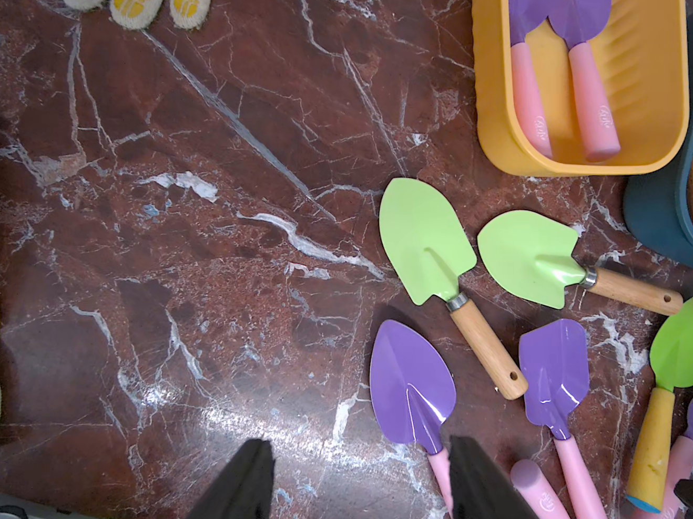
Please report the left/right offset of the purple shovel @ (411, 383) from the gripper. -> Right 0.044 meters
Lining up with the yellow handle @ (646, 482) — what's the left/right and up/down move for the gripper? -> Right 0.252 meters, down 0.217 meters
What depth does the camera see the light green shovel @ (426, 243) at? -> Approximately 0.302 meters
how far forward along the tool axis is the yellow handle @ (646, 482) relative to the finger tips -> Approximately 0.129 meters
Side of the light green shovel @ (426, 243) with respect to the end effector: left or right? -> Right
